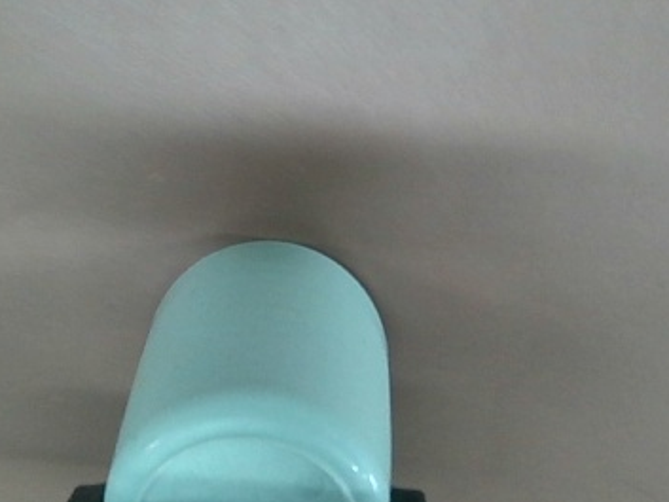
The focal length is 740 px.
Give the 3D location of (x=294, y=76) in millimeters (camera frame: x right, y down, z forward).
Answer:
(-11, -49, 205)

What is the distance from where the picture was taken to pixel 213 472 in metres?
0.134

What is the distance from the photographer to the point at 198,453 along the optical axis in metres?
0.133

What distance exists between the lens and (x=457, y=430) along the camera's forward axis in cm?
23.2

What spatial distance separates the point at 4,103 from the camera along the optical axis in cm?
20.3

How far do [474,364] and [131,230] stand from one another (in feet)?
0.365

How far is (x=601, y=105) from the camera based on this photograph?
0.212 meters

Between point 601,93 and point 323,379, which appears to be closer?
point 323,379

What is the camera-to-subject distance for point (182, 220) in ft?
0.698

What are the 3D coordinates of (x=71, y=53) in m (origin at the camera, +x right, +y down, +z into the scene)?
(-0.073, -0.055, 0.201)

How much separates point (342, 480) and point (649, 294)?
133 millimetres

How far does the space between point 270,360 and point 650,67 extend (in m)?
0.140

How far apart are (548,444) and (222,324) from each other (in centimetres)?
12.5

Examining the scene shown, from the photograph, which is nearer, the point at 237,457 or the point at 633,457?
the point at 237,457

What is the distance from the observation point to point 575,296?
22.4 cm

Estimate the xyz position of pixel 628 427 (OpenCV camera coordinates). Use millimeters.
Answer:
(93, 56, 235)

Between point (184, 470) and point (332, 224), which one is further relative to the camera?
point (332, 224)

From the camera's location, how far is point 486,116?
0.211 meters

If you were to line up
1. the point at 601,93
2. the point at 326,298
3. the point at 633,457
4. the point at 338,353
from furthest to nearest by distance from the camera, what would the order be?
1. the point at 633,457
2. the point at 601,93
3. the point at 326,298
4. the point at 338,353

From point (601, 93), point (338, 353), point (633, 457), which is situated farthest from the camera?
point (633, 457)

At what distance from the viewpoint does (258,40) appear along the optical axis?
20.3 cm

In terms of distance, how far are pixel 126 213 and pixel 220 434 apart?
0.099m
